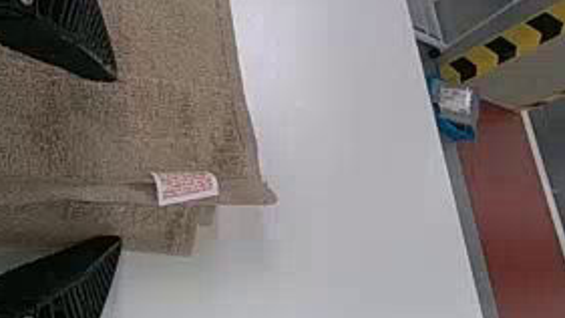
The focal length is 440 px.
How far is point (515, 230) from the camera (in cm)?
232.4
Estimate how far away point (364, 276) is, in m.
0.283
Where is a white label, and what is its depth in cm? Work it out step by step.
Pixel: (185, 186)
Endpoints: (155, 189), (218, 189)
Apparent size = 218 - 155 = 63 px
Actual size ≈ 3.2 cm
Depth = focal length * actual size / apparent size = 440 * 3.2 / 63 = 22.3 cm
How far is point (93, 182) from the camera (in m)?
0.198
